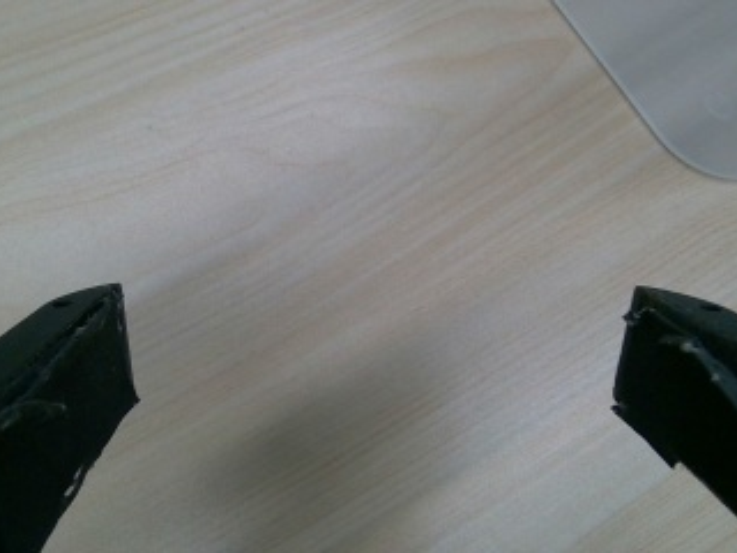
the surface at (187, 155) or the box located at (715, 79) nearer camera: The surface at (187, 155).
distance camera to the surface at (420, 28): 18 cm.
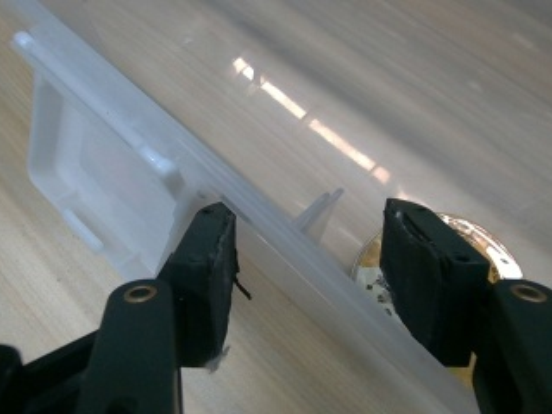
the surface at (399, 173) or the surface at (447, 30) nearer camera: The surface at (399, 173).
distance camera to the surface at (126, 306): 6 cm.
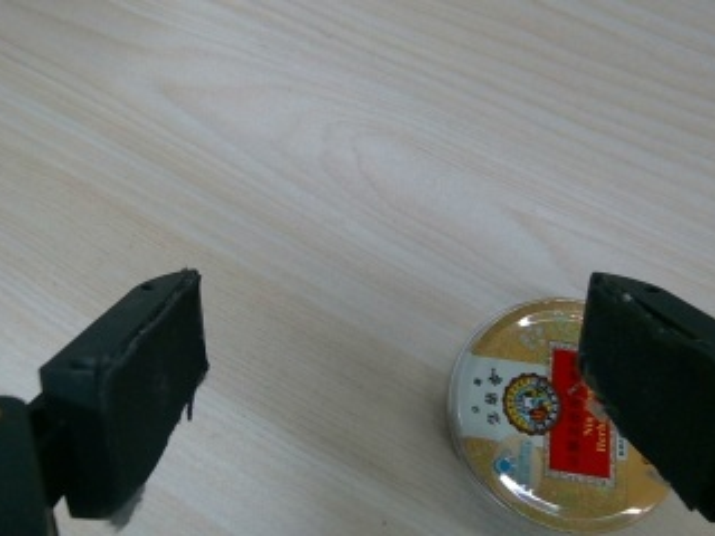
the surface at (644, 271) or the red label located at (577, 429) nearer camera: The red label located at (577, 429).
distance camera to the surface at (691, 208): 19 cm.
